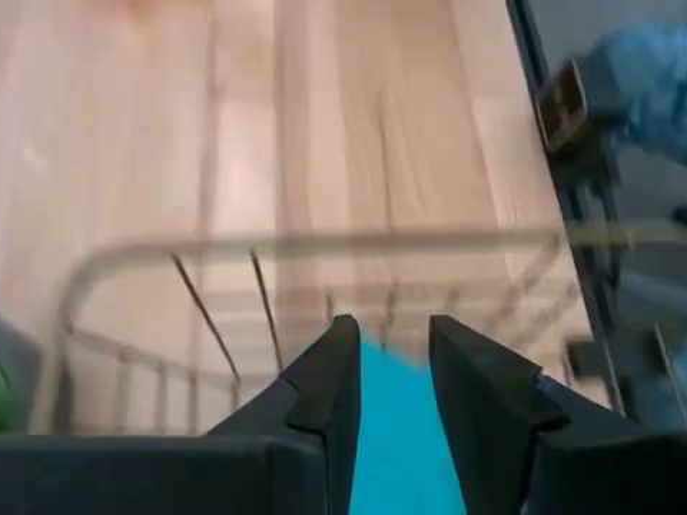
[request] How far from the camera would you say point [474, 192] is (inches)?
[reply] 12.2
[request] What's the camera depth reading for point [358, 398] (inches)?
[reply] 3.7
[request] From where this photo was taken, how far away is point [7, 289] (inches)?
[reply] 10.3
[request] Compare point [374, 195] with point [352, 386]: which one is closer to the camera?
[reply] point [352, 386]
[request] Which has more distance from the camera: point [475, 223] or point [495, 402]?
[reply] point [475, 223]
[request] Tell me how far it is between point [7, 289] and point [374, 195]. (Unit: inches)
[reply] 8.8
